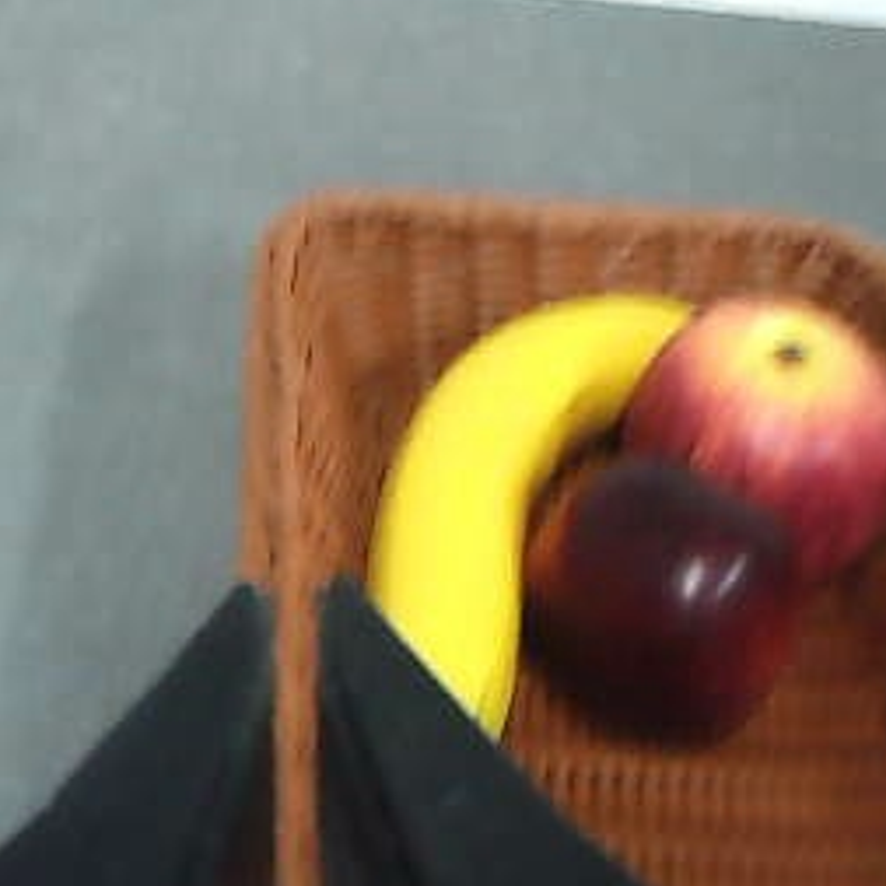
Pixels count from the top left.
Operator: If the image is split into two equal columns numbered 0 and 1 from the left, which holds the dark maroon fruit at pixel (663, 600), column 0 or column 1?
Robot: Column 1.
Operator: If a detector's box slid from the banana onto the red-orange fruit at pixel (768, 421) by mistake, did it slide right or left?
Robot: Right.
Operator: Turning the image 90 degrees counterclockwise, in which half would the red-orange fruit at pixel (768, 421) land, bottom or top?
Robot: Top.
